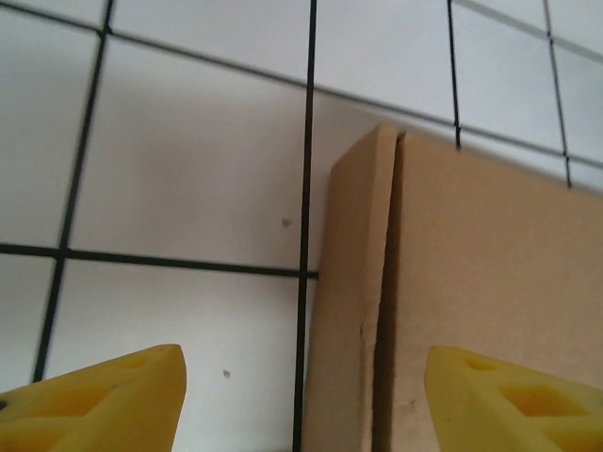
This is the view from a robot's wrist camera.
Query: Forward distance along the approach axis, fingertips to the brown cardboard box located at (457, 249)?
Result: 5.8 centimetres
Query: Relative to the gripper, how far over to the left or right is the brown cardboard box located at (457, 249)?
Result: right: 6.0 centimetres
